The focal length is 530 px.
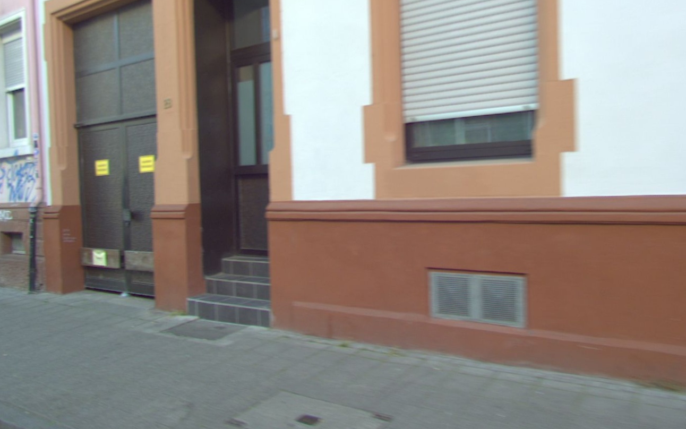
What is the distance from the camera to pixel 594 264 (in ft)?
11.5

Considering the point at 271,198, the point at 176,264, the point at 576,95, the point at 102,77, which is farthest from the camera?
the point at 102,77

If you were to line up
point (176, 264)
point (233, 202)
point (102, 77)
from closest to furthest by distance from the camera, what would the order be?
point (176, 264)
point (233, 202)
point (102, 77)

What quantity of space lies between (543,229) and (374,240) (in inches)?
56.4

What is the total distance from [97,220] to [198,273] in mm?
2427

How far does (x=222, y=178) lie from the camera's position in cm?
637

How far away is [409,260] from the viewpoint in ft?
14.2

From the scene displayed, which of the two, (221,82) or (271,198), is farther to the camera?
(221,82)

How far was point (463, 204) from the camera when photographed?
4.06m

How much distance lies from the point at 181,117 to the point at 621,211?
463 cm

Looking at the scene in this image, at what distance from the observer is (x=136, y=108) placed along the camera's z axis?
691cm

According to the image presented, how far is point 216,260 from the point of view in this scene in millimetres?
6368

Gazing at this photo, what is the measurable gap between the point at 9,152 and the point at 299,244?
19.0 feet

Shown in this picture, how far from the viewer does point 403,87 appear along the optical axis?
4.54m

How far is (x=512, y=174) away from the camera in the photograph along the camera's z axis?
12.7 feet

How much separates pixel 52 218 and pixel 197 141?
2920 millimetres

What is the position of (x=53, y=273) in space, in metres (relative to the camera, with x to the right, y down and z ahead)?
(-4.01, 0.79, 7.65)

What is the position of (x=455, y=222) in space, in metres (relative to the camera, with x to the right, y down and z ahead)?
(0.87, 0.06, 4.04)

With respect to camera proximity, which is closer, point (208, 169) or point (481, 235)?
point (481, 235)

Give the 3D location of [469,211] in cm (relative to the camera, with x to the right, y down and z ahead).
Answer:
(97, -2, 402)

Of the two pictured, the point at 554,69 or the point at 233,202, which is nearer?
the point at 554,69

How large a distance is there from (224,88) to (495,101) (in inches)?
137

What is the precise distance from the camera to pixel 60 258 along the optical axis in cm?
759
